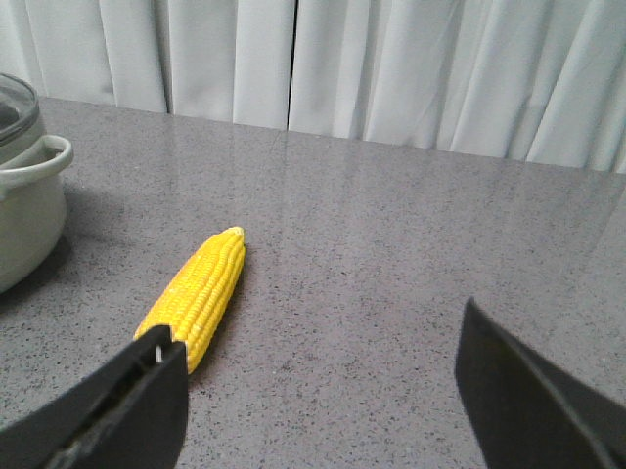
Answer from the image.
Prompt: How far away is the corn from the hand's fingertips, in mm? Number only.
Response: 259

